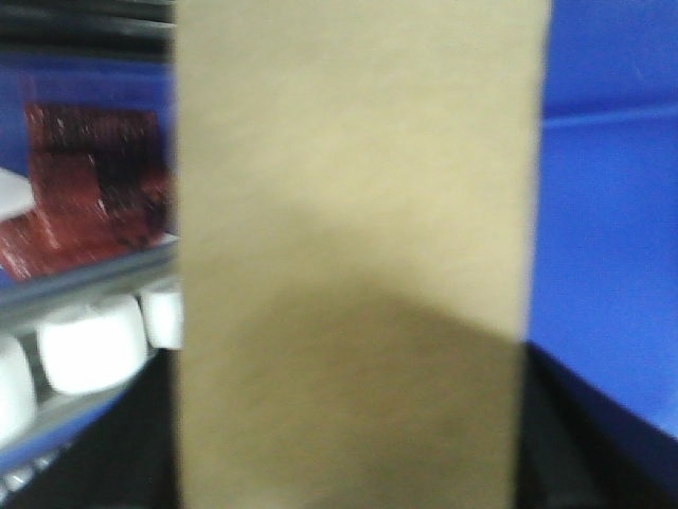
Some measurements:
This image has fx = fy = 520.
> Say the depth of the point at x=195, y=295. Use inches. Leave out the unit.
3.0
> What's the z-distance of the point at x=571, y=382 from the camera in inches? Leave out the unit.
3.3
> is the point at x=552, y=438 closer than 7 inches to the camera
Yes.
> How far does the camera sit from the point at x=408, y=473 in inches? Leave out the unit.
3.0
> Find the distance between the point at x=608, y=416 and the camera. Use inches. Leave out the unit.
2.9
